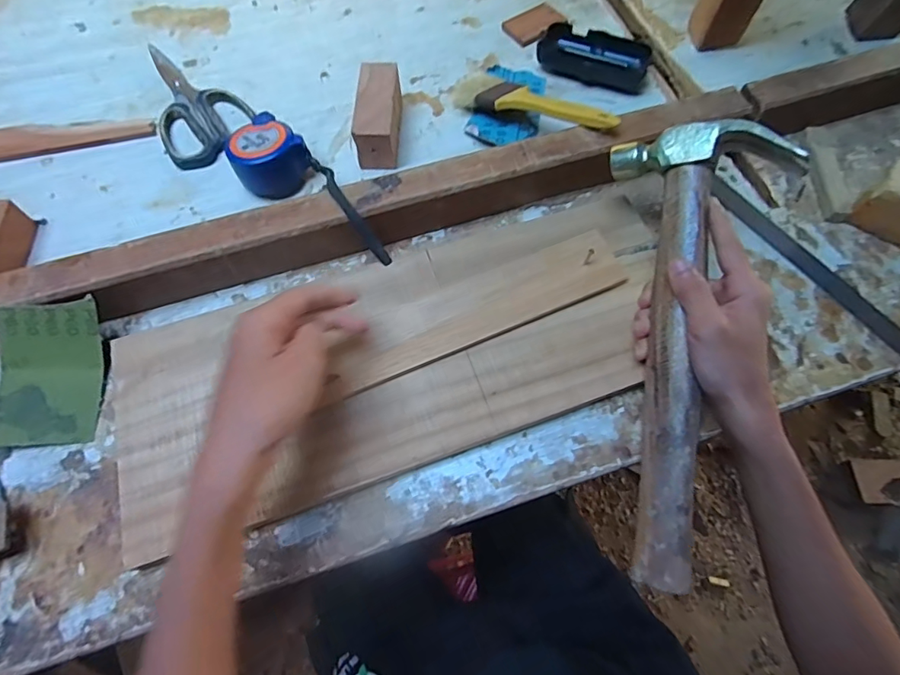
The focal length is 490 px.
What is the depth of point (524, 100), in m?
0.440
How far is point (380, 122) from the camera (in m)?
0.441
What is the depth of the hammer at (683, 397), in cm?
32.8
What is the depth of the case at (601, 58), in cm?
50.8
